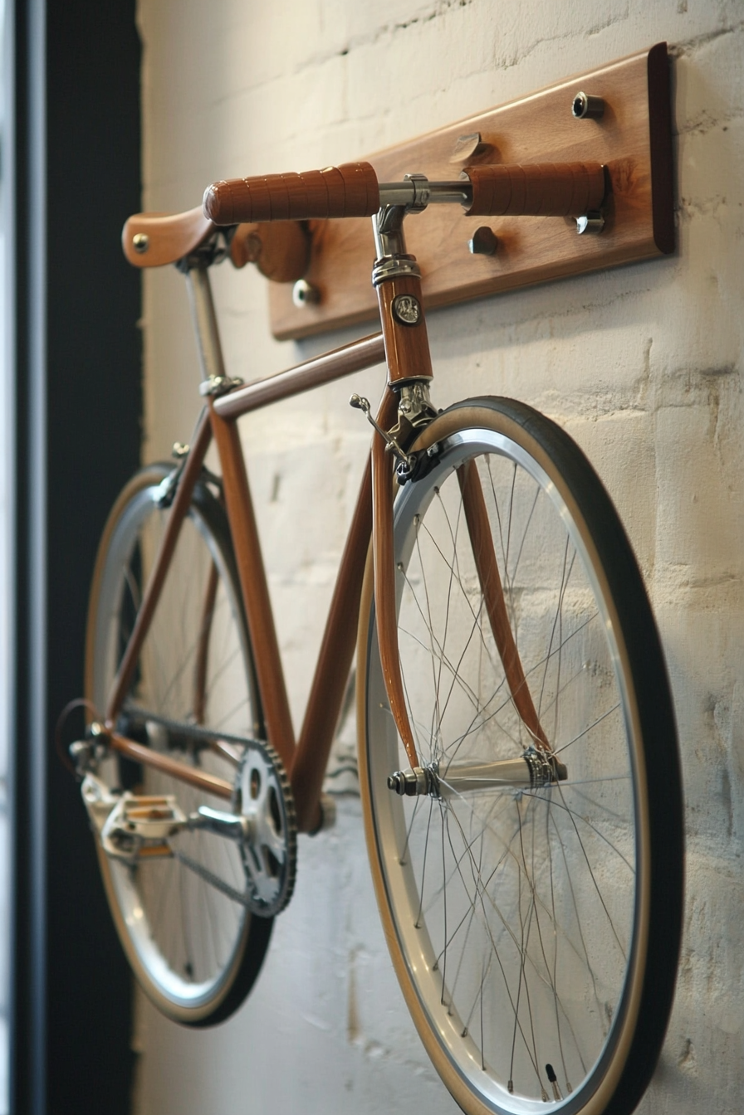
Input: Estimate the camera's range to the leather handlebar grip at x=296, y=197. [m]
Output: 1.49
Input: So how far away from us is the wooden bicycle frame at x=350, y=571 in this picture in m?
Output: 1.69
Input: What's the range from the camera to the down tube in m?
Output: 1.73
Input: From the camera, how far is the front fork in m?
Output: 1.56
